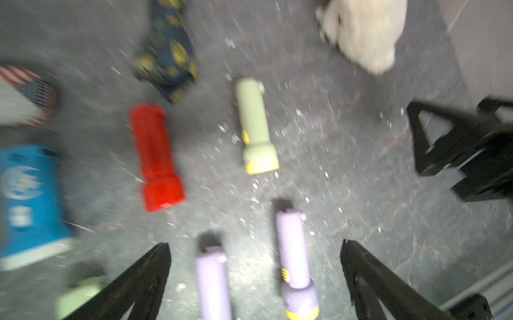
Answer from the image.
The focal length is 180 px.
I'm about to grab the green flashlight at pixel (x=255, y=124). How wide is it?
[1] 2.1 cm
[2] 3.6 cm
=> 2
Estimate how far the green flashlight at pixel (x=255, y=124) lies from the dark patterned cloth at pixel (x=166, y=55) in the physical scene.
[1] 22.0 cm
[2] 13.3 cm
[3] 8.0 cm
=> 2
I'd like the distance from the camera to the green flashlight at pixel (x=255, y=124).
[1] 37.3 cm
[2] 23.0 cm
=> 2
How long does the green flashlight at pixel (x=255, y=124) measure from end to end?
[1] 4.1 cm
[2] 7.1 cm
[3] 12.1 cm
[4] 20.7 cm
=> 3
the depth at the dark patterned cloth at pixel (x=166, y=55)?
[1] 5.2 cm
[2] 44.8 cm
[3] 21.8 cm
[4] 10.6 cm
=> 3
